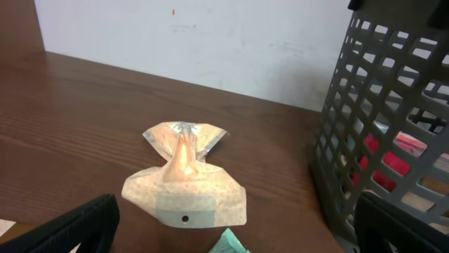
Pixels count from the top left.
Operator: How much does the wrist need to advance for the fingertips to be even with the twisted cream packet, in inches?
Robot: ~5.0 inches
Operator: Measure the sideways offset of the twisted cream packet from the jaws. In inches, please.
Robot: Left by 1.7 inches
